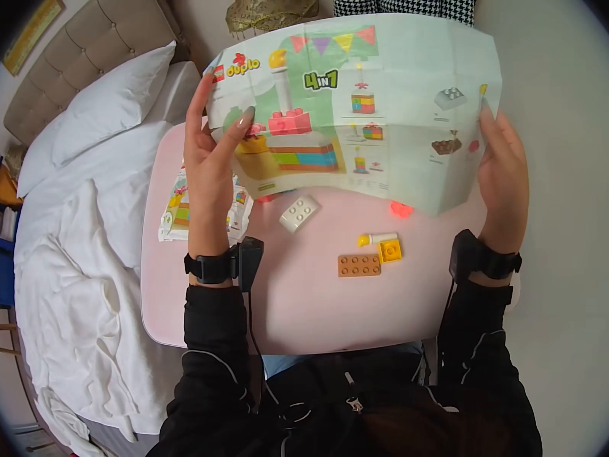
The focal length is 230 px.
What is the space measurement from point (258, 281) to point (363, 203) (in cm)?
20.8

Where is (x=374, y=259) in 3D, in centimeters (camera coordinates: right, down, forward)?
(10.4, 4.6, 34.0)

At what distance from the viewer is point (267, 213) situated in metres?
0.381

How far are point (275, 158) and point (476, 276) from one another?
11.24 inches

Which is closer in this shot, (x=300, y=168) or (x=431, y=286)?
(x=300, y=168)

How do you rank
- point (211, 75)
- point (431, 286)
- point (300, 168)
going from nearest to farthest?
point (211, 75), point (300, 168), point (431, 286)

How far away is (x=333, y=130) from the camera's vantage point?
7.86 inches

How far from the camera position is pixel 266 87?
0.187 m

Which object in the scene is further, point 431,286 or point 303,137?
point 431,286

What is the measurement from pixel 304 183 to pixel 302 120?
0.327ft

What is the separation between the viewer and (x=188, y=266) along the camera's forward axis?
0.811 ft

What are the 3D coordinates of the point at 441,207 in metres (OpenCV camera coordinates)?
(0.142, -0.023, 0.212)

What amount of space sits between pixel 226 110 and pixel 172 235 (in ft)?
0.759

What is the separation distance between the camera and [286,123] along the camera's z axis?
0.205 metres

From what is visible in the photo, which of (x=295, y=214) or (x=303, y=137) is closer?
(x=303, y=137)

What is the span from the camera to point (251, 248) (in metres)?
0.272

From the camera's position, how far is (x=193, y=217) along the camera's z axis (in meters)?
0.228

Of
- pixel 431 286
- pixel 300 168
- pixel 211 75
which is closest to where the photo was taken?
pixel 211 75

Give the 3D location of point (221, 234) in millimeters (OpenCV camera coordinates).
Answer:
(-96, 6, 259)

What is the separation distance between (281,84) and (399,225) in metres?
0.276

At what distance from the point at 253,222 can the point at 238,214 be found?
0.117 ft

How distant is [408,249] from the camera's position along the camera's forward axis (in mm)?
347

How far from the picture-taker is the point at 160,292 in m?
0.373
